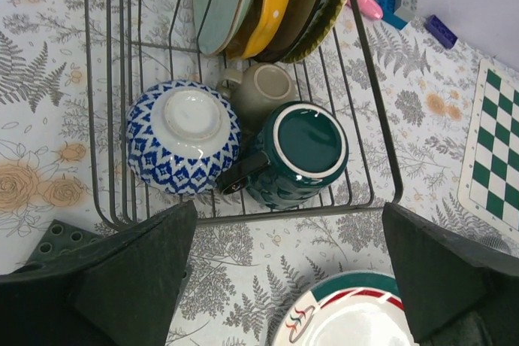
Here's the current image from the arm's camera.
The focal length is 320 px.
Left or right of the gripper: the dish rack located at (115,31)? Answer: Left.
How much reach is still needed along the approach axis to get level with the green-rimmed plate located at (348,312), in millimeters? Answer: 27 mm.
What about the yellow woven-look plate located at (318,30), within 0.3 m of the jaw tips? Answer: Yes.
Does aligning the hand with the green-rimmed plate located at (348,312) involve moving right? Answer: Yes.
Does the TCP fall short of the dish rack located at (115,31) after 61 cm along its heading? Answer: No.
